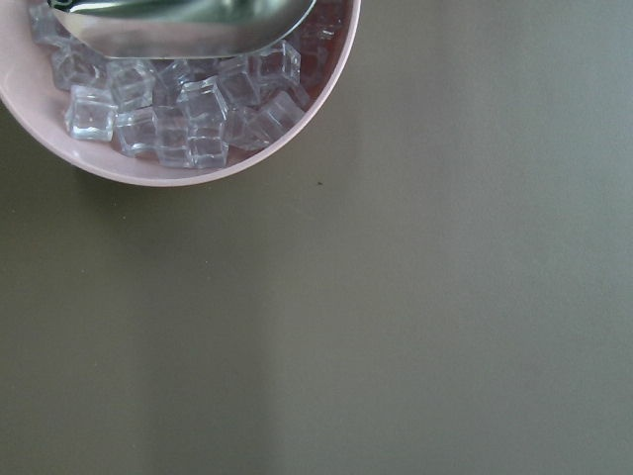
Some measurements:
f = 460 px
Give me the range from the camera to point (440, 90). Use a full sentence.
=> The range from the camera to point (440, 90) is 32.6 centimeters.
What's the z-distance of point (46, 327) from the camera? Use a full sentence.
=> In this image, the depth of point (46, 327) is roughly 33.6 centimeters.
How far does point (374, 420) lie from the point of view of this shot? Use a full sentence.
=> Along the camera's viewing axis, point (374, 420) is 33.2 centimeters out.
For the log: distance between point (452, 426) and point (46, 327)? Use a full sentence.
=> The 3D distance between point (452, 426) and point (46, 327) comes to 30.5 centimeters.
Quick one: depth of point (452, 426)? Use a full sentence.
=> Judging by eye, point (452, 426) is 33.1 centimeters from the camera.
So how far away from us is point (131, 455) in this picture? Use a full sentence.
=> From the lens, point (131, 455) is about 33.7 centimeters away.
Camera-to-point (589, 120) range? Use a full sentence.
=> Point (589, 120) sits 32.5 centimeters from the camera.
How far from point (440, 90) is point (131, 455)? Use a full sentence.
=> The Euclidean distance from point (131, 455) to point (440, 90) measures 34.9 centimeters.
